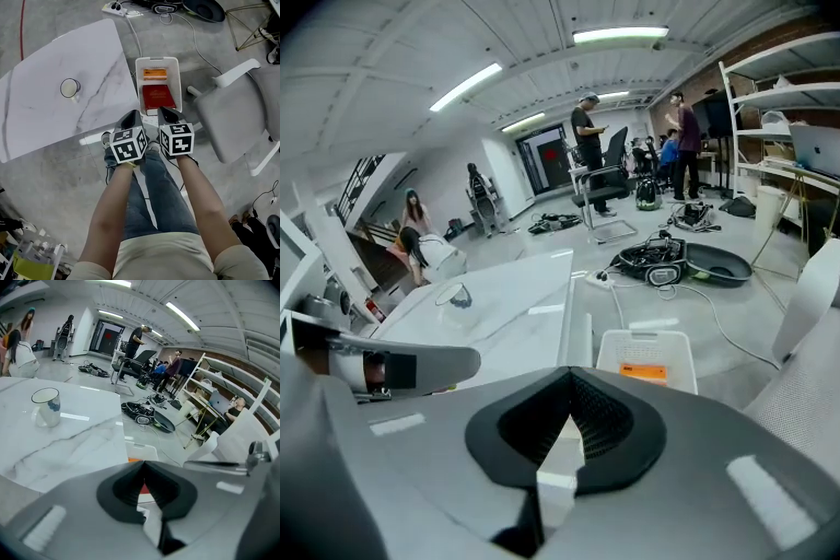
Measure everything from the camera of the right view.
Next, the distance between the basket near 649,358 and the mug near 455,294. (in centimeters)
Approximately 58.9 centimeters.
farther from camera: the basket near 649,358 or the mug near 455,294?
The basket.
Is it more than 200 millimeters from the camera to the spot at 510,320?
Yes.
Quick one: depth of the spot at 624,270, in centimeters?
Approximately 98.5 centimeters.
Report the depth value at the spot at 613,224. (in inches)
Approximately 72.5 inches.
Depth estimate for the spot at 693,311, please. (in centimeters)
Approximately 64.0 centimeters.
